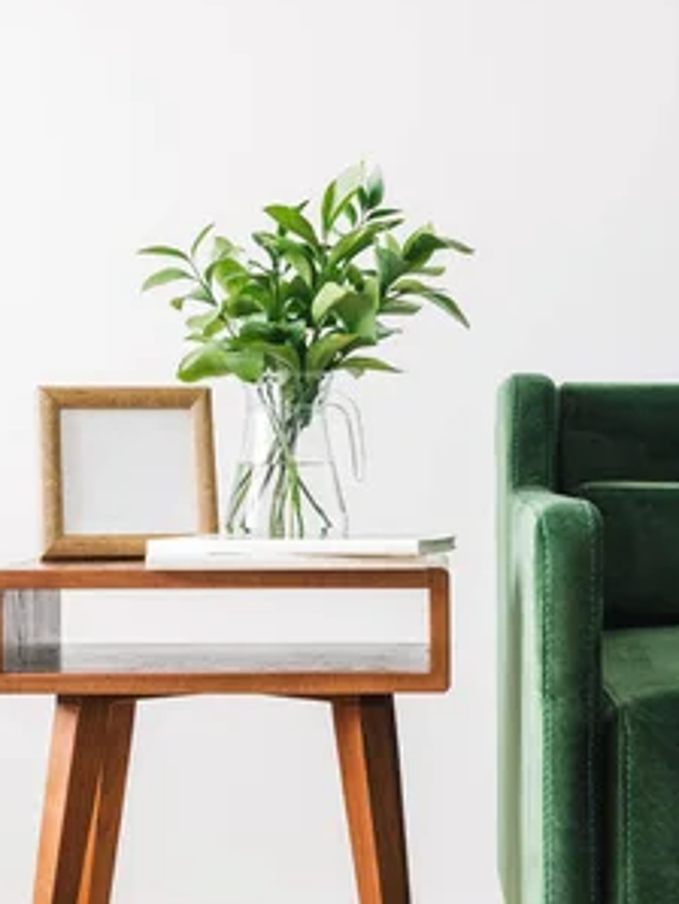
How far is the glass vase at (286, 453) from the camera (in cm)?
191.4
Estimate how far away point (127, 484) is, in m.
1.93
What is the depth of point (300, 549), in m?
1.75
